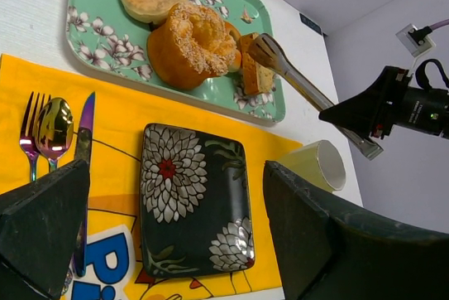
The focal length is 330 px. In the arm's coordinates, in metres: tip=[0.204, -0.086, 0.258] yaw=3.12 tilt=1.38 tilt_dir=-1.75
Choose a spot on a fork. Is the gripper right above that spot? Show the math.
Fork: at (28, 146)
Where the gripper would land: (26, 228)
Offset right in the picture ≈ -0.016 m
Offset up in the picture ≈ 0.083 m
Picture right, in the arm's axes = (cos(yaw), sin(yaw)) = (cos(3.12), sin(3.12)) = (-1.000, 0.022)
Picture up, in the arm's axes = (-sin(yaw), cos(yaw)) = (-0.022, -1.000)
Move = offset right × picture right + offset up × picture up = -0.016 × (-1.000, 0.022) + 0.083 × (-0.022, -1.000) = (0.014, -0.083) m
Goal = tip + move = (0.204, -0.086) + (0.014, -0.083) = (0.218, -0.169) m
Length of the move = √(0.014² + (-0.083)²) = 0.084 m
Lined up (within 0.02 m)? 0.084 ≥ 0.02, so no
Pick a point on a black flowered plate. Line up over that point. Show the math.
Black flowered plate: at (195, 200)
Where the gripper would land: (26, 228)
Offset right in the picture ≈ 0.212 m
Offset up in the picture ≈ 0.059 m
Picture right, in the arm's axes = (cos(yaw), sin(yaw)) = (cos(3.12), sin(3.12)) = (-1.000, 0.022)
Picture up, in the arm's axes = (-sin(yaw), cos(yaw)) = (-0.022, -1.000)
Move = offset right × picture right + offset up × picture up = 0.212 × (-1.000, 0.022) + 0.059 × (-0.022, -1.000) = (-0.213, -0.054) m
Goal = tip + move = (0.204, -0.086) + (-0.213, -0.054) = (-0.009, -0.140) m
Length of the move = √((-0.213)² + (-0.054)²) = 0.220 m
Lined up before moving (within 0.02 m)? 0.220 ≥ 0.02, so no
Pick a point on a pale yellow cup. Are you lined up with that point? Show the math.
Pale yellow cup: at (317, 161)
Where the gripper would land: (26, 228)
Offset right in the picture ≈ 0.363 m
Offset up in the picture ≈ 0.121 m
Picture right, in the arm's axes = (cos(yaw), sin(yaw)) = (cos(3.12), sin(3.12)) = (-1.000, 0.022)
Picture up, in the arm's axes = (-sin(yaw), cos(yaw)) = (-0.022, -1.000)
Move = offset right × picture right + offset up × picture up = 0.363 × (-1.000, 0.022) + 0.121 × (-0.022, -1.000) = (-0.366, -0.113) m
Goal = tip + move = (0.204, -0.086) + (-0.366, -0.113) = (-0.162, -0.199) m
Length of the move = √((-0.366)² + (-0.113)²) = 0.383 m
Lined up (within 0.02 m)? 0.383 ≥ 0.02, so no
